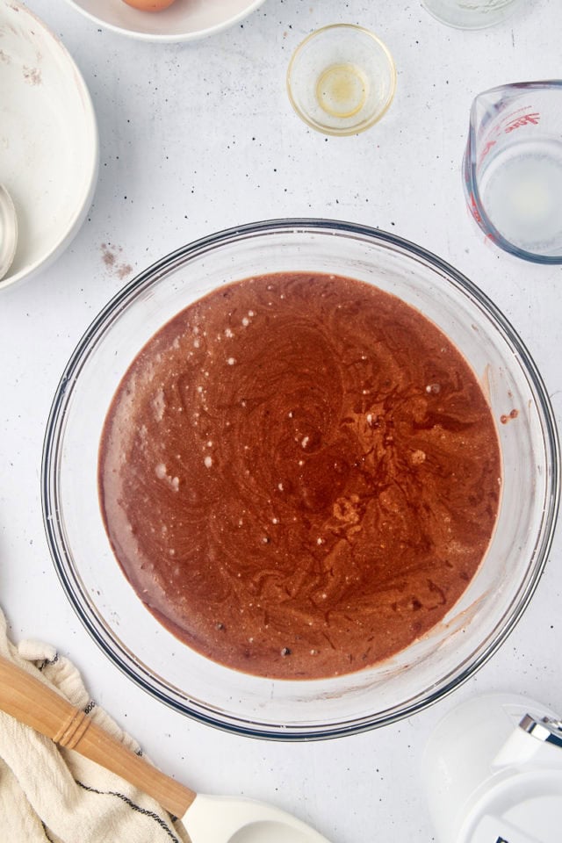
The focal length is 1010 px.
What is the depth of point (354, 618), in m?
0.563
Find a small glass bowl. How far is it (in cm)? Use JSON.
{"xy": [341, 79], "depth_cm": 56.8}
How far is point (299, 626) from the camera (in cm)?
56.5
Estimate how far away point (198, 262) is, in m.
0.567
